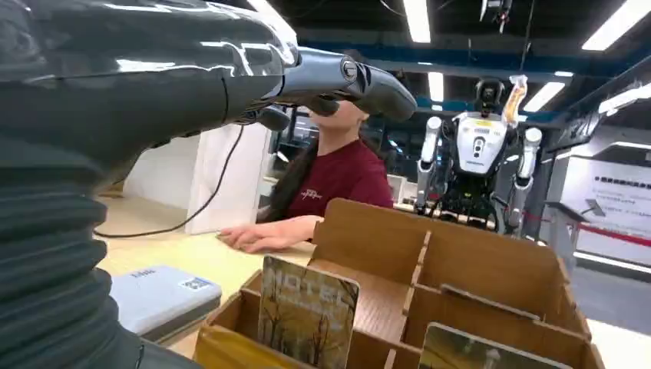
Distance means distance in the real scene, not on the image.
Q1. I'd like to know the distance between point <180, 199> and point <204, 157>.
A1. 11.0 in

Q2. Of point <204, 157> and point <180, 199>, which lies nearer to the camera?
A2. point <204, 157>

